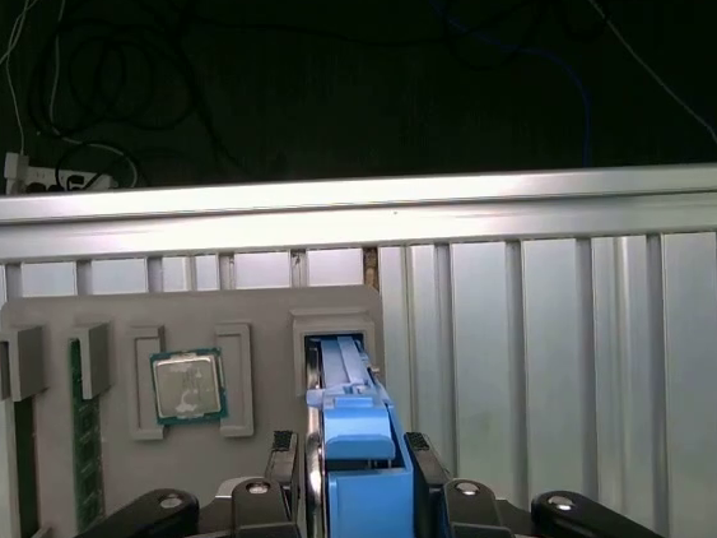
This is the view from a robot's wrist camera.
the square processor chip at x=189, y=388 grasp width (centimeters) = 3.6
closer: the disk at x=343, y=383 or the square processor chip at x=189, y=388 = disk
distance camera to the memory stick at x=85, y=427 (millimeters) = 256
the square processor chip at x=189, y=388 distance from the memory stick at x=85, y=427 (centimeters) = 5.6
